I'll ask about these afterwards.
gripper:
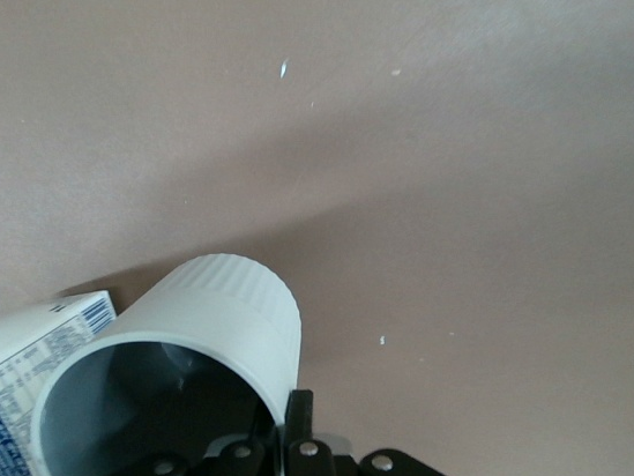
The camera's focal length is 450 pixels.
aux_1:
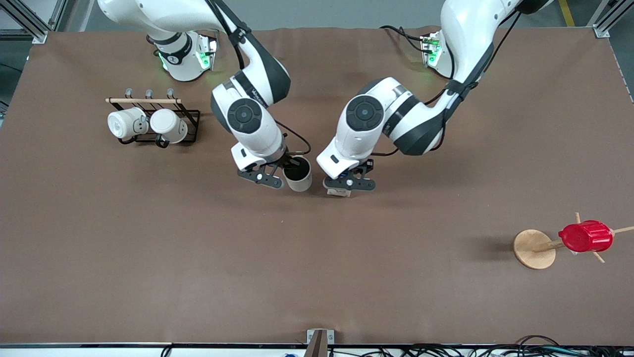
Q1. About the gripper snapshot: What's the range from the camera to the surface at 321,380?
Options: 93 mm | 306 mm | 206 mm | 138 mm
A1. 306 mm

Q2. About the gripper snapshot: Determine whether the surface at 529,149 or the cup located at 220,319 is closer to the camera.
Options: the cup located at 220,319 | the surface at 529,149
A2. the cup located at 220,319

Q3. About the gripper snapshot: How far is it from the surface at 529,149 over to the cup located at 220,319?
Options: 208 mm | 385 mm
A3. 208 mm

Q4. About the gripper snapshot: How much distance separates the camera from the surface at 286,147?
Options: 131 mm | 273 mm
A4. 273 mm

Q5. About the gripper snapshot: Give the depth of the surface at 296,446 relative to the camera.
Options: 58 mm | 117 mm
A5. 117 mm

